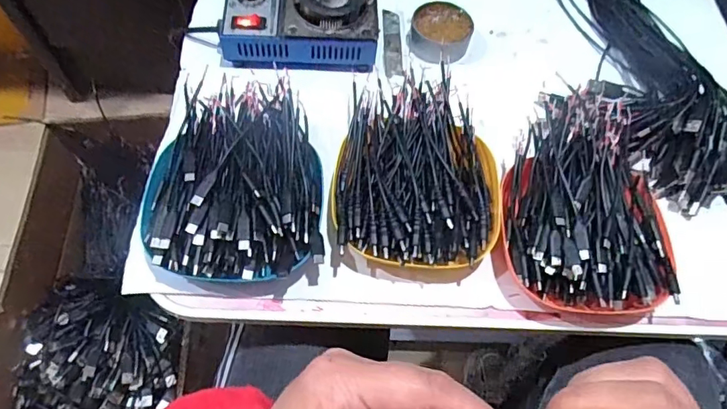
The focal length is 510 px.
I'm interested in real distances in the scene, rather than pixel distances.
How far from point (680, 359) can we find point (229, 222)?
378 mm

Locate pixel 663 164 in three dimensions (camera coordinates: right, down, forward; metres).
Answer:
(0.274, -0.036, 0.469)

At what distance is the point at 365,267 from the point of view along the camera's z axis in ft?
1.38

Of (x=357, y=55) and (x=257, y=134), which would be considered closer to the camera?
(x=257, y=134)

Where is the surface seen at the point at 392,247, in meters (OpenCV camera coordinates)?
(0.022, 0.032, 0.388)

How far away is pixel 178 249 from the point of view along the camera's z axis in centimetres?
37.7

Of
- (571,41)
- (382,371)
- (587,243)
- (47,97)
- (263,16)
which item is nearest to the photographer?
(382,371)

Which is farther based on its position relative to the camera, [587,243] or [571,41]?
[571,41]

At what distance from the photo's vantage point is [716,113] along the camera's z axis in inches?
18.65

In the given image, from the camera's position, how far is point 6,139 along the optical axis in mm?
1131

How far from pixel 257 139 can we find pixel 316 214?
0.08 meters

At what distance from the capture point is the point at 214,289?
1.313 feet

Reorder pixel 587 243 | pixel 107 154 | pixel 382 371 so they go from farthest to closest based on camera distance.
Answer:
1. pixel 107 154
2. pixel 587 243
3. pixel 382 371

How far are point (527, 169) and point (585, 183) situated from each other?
0.05m

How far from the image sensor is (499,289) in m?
0.42

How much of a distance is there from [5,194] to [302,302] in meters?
1.03

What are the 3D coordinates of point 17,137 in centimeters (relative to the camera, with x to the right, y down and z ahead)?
(-76.9, -15.0, 114.3)

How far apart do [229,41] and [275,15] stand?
52mm

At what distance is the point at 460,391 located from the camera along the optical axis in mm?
200

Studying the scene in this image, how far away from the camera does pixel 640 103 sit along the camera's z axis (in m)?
0.49

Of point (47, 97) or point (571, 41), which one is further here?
point (47, 97)

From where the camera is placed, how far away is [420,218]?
397 millimetres

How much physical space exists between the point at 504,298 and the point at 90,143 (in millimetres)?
696
